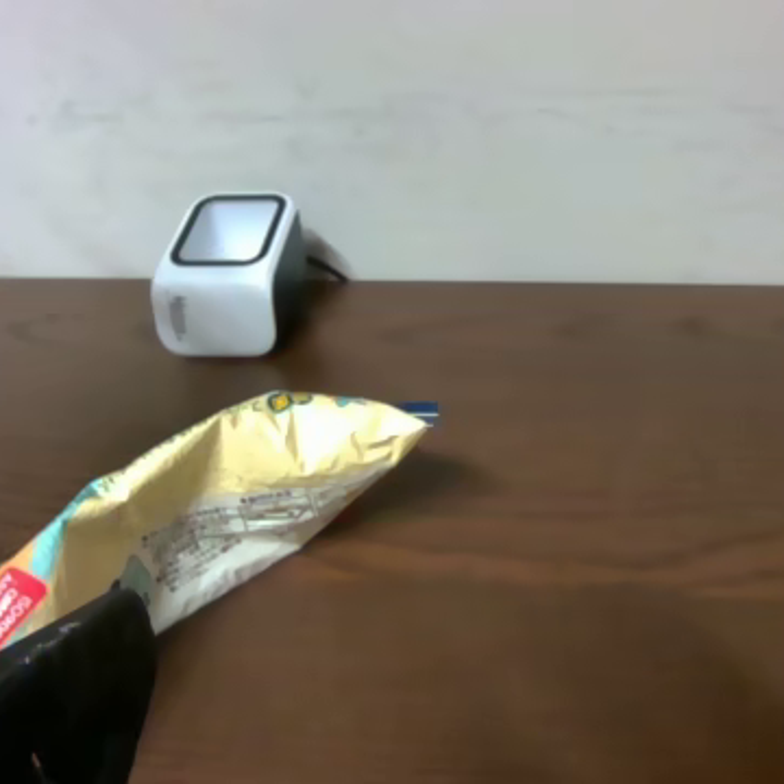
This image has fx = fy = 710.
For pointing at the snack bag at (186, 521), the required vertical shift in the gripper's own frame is down.
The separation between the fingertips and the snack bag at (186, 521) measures 23 centimetres.
